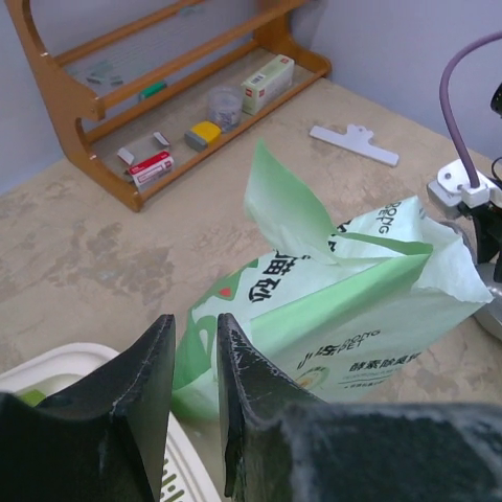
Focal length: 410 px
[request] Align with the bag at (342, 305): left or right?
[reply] Going by the photo, right.
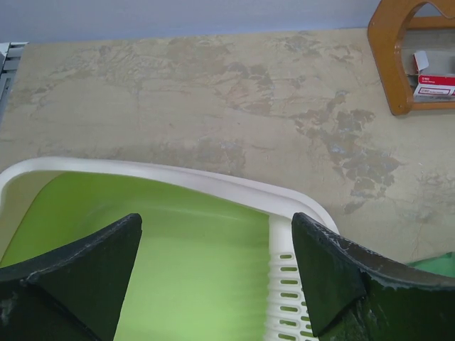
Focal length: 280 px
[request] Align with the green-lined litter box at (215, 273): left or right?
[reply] Going by the photo, left.
